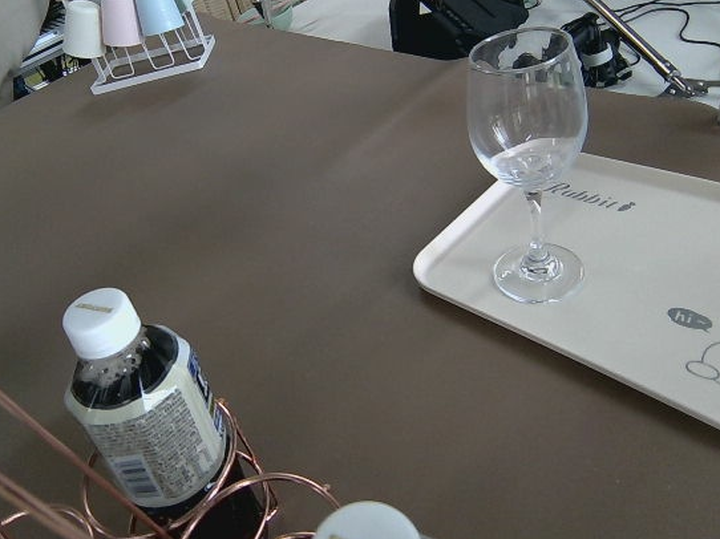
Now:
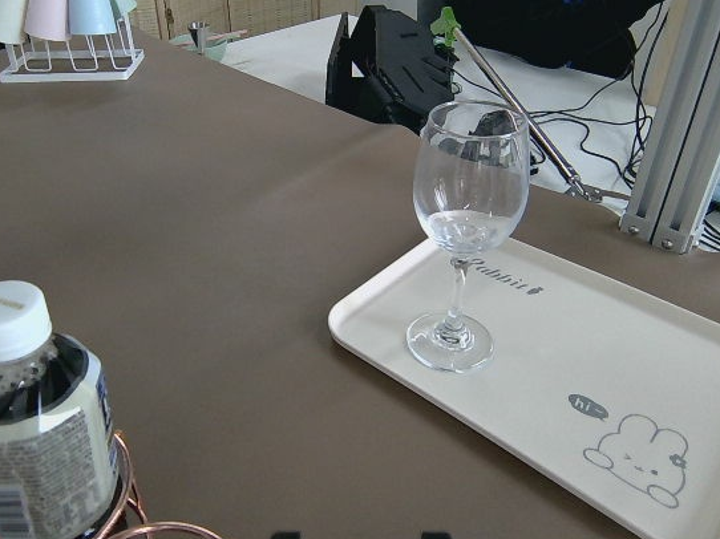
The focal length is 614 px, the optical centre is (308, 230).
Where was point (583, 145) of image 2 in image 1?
[683, 34]
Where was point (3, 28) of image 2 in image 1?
[84, 45]
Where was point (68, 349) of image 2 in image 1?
[159, 338]
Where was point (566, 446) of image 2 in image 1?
[667, 362]
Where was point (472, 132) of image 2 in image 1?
[519, 62]
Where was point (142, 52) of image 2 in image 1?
[213, 37]
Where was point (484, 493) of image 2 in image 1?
[582, 417]
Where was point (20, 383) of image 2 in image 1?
[123, 372]
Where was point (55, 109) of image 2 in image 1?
[143, 110]
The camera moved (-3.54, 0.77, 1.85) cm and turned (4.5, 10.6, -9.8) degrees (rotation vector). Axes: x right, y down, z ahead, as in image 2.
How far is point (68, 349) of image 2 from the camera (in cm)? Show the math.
In image 1: (159, 338)
Lens distortion: small
Corrected for the turn = (159, 338) rotated by (-4.5, -10.6, 9.8) degrees = (6, 358)
Parallax in x = 6 - 68 = -62 px
Pixels from centre = 6 - 308 = -302 px
Depth = (focal length * move right - pixels from centre * move ahead) / parallax = (614 * (-3.54) - (-302) * 1.85) / (-62) = (-2173.56 - (-558.7)) / (-62) = -1614.86 / (-62) = 26.0 cm
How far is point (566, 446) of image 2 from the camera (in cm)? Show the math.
In image 1: (667, 362)
Lens distortion: small
Corrected for the turn = (667, 362) rotated by (-4.5, -10.6, 9.8) degrees = (506, 447)
Parallax in x = 506 - 566 = -60 px
Pixels from centre = 506 - 308 = 198 px
Depth = (focal length * move right - pixels from centre * move ahead) / parallax = (614 * (-3.54) - 198 * 1.85) / (-60) = (-2173.56 - 366.3) / (-60) = -2539.86 / (-60) = 42.3 cm
